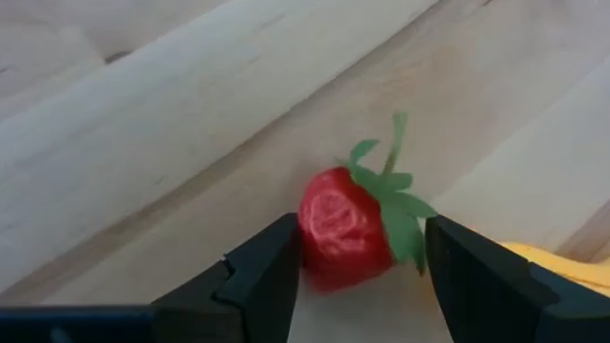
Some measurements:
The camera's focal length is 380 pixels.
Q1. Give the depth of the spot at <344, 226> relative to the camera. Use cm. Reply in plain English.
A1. Along the camera's viewing axis, the spot at <344, 226> is 9.4 cm out.

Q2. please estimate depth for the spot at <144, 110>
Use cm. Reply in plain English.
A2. The camera sees the spot at <144, 110> at a depth of 10.8 cm.

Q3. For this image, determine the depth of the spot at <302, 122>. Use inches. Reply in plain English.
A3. The distance from the camera to the spot at <302, 122> is 4.6 in.

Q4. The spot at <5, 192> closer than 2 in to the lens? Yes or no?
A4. No

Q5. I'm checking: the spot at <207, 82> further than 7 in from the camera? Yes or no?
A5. No

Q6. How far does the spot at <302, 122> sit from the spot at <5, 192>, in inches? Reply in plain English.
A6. From the spot at <5, 192> to the spot at <302, 122> it is 3.2 in.

